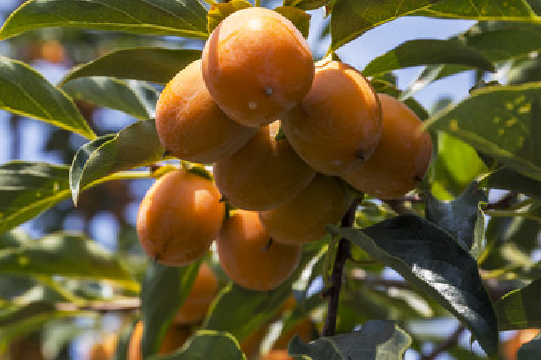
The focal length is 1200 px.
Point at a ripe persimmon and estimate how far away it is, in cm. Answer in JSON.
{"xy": [256, 66], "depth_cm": 50.7}
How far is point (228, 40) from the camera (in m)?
0.517
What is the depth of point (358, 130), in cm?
52.6
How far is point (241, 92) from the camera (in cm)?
50.7
